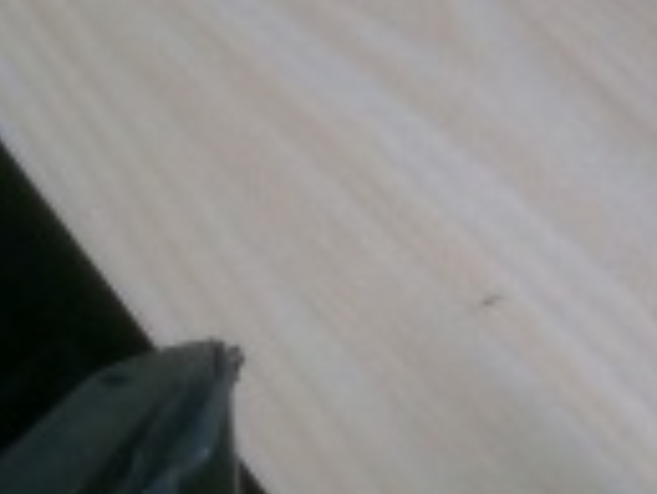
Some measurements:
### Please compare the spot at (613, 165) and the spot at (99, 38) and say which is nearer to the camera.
spot at (613, 165)

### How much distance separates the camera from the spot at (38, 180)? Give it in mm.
182

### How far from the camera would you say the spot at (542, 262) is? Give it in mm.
150

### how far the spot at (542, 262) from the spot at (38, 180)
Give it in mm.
80

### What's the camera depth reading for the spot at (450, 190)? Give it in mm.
160

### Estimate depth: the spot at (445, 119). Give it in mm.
166

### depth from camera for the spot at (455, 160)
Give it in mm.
162

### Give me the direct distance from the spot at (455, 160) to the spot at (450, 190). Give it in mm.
5

